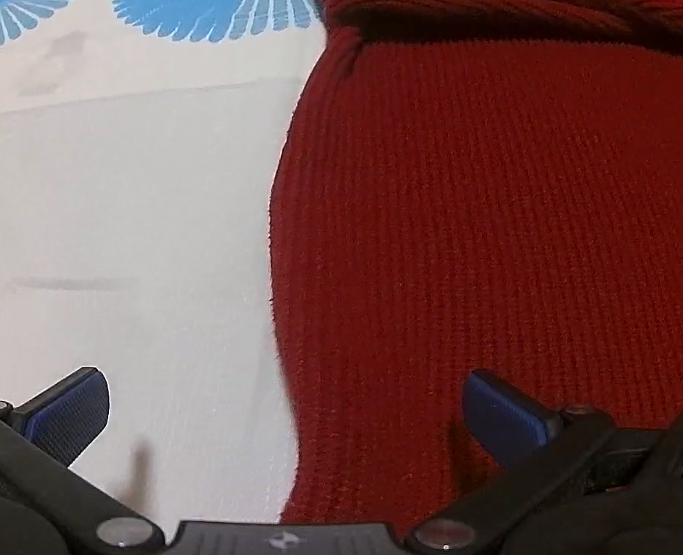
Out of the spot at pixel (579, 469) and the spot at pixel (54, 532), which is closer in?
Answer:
spot at pixel (54, 532)
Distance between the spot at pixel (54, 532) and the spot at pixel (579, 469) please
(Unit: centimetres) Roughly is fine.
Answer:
8
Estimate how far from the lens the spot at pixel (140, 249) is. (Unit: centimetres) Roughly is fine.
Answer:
25
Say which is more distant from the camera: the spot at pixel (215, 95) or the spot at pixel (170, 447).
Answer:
spot at pixel (215, 95)
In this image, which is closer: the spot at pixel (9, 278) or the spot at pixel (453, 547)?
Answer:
spot at pixel (453, 547)
